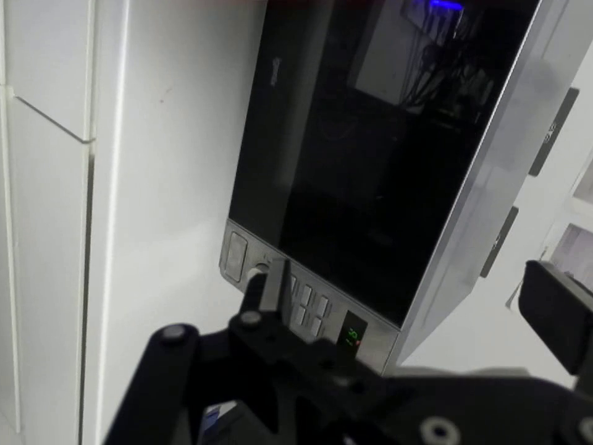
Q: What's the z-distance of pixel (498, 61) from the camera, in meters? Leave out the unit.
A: 0.285
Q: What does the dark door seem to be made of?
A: The dark door seems to be made of shiny glass.
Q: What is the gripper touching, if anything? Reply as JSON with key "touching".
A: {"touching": "control panel of the microwave"}
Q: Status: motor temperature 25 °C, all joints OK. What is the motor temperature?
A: The motor temperature is 25 °C.
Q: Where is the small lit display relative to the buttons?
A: Next to the buttons
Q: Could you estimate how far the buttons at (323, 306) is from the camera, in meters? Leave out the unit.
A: 0.432
